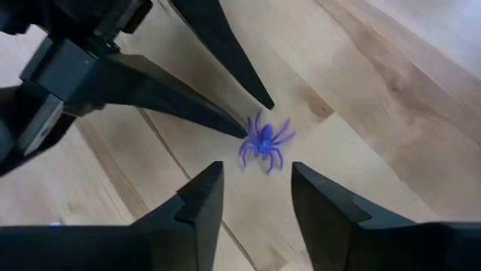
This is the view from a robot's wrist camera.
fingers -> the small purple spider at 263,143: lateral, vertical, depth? Right: 0.1 in; up: 0.1 in; forward: 1.1 in
